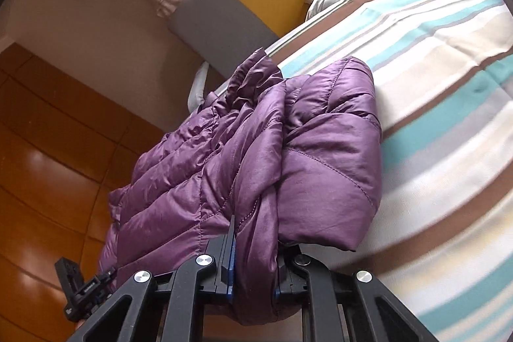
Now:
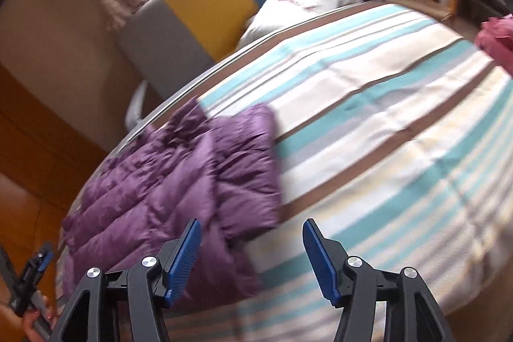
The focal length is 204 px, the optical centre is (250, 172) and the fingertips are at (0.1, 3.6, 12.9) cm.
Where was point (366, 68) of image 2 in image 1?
[476, 39]
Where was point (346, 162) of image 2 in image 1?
[490, 172]
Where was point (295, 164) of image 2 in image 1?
[418, 171]
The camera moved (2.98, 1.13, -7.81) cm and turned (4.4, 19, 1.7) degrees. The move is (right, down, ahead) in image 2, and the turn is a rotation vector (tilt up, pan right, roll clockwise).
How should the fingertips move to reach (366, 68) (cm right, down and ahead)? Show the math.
In image 1: (476, 39)
Lens distortion: too large to triangulate
Estimated depth ≈ 21.3 cm
Right of the camera ≈ 15.5 cm
Down from the camera ≈ -14.0 cm
From the fingertips = (right, down, depth) − fingertips = (15.5, -14.0, 21.3) − (0.1, 3.6, 12.9) = (15.4, -17.6, 8.4) cm
Would closing now pinch that exact spot? no
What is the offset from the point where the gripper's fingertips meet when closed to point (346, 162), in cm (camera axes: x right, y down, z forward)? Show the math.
In image 1: (490, 172)
Lens distortion: too large to triangulate
Estimated depth ≈ 17.6 cm
Right of the camera ≈ 9.1 cm
Down from the camera ≈ -0.9 cm
From the fingertips = (right, down, depth) − fingertips = (9.1, -0.9, 17.6) − (0.1, 3.6, 12.9) = (9.0, -4.5, 4.7) cm
Would closing now pinch that exact spot? no
